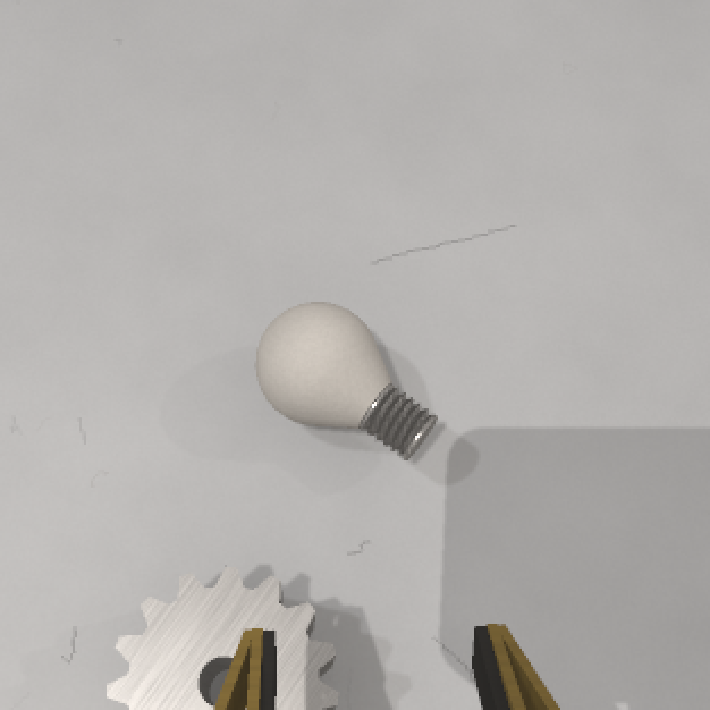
- How far is the gear at <203, 647> from where the picture was taken in cm? Number only.
= 17.3
- Give me the range from the camera to the bulb at <336, 377>. (in cm) Number only.
= 19.5
- From this vantage point, how far off is the surface at <300, 105> in cm? Number only.
= 24.9
- Depth to the surface at <547, 316>, please. (in cm) Number only.
= 23.0
